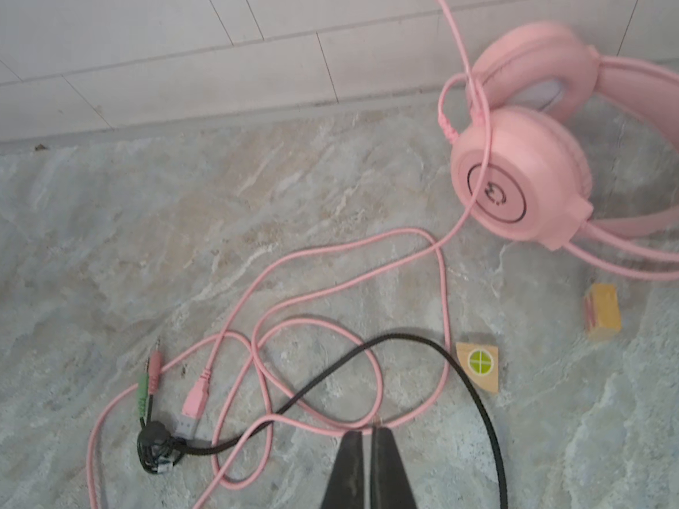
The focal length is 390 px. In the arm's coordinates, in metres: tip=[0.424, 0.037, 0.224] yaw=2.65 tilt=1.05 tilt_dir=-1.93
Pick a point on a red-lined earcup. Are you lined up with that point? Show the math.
Red-lined earcup: at (537, 53)
Spot straight below the gripper: (428, 481)
Gap right in the picture ≈ 0.115 m
Gap up in the picture ≈ 0.258 m
Picture right, in the arm's axes = (cos(yaw), sin(yaw)) = (cos(2.65), sin(2.65)) = (-0.882, 0.472)
Picture up, in the arm's axes = (-sin(yaw), cos(yaw)) = (-0.472, -0.882)
Move = gap right × picture right + gap up × picture up = 0.115 × (-0.882, 0.472) + 0.258 × (-0.472, -0.882) = (-0.223, -0.173) m
Goal = tip + move = (0.424, 0.037) + (-0.223, -0.173) = (0.201, -0.136) m
Distance to move = √((-0.223)² + (-0.173)²) = 0.282 m
Lined up (within 0.02 m)? 0.282 ≥ 0.02, so no
